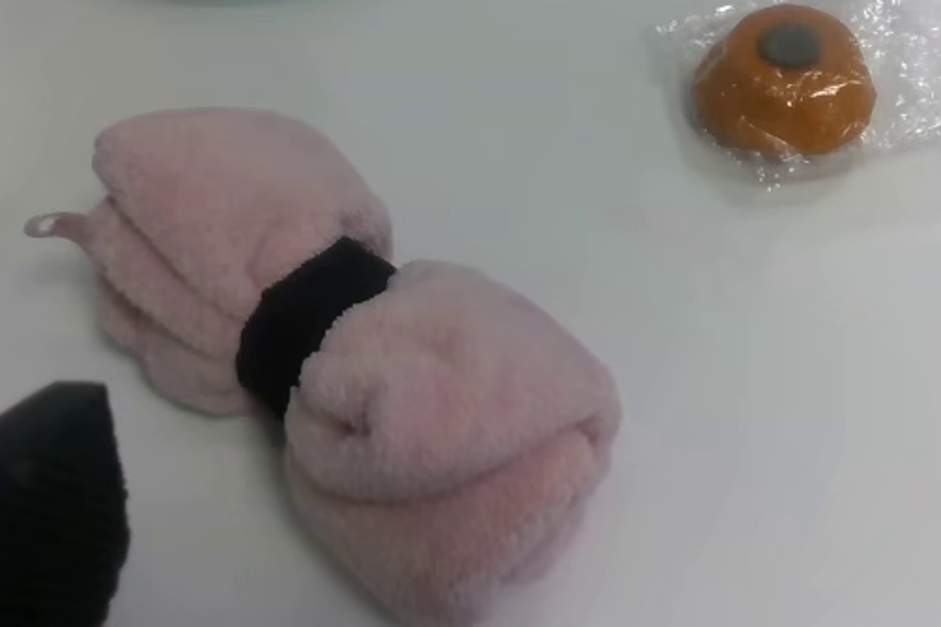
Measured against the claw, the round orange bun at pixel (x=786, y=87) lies right.
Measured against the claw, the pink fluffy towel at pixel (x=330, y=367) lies left.
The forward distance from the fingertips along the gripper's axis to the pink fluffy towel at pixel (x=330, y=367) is 16.7 centimetres.
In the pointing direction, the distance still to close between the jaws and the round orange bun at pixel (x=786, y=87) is 30.6 centimetres.
